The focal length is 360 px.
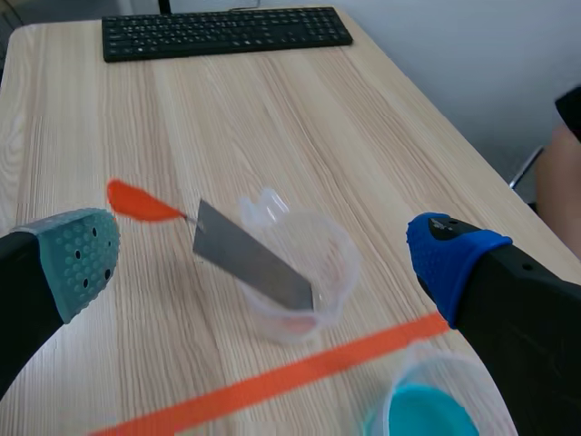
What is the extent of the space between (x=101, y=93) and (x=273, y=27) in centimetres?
30.9

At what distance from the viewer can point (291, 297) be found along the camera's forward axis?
0.306m

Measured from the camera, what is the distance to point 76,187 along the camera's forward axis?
39.2 cm

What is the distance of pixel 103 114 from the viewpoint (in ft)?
1.542

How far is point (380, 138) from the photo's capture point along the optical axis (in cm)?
48.9

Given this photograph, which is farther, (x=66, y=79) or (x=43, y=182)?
(x=66, y=79)

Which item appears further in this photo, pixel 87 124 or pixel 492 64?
pixel 492 64

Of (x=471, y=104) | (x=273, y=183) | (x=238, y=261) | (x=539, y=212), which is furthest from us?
(x=471, y=104)

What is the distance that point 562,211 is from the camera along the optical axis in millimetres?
539

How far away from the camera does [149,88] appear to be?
0.511m

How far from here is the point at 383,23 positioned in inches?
28.10

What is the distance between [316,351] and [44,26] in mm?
682

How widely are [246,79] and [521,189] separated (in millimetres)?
626

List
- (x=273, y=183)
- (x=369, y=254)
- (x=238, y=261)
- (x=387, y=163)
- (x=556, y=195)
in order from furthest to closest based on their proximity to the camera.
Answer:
(x=556, y=195) > (x=387, y=163) > (x=273, y=183) > (x=369, y=254) > (x=238, y=261)

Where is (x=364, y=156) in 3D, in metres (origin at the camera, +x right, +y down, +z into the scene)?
(0.089, -0.077, 0.464)

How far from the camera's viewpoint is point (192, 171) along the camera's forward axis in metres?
0.422

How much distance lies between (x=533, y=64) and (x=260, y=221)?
2.247ft

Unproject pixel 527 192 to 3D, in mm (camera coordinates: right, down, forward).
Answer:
(503, -52, 763)

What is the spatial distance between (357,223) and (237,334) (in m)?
0.175

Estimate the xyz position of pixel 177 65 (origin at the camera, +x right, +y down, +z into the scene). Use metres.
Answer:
(-0.185, -0.235, 0.552)

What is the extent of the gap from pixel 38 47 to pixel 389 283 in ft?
2.075

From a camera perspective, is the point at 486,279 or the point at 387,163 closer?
the point at 486,279

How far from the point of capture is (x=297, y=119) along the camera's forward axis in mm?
496
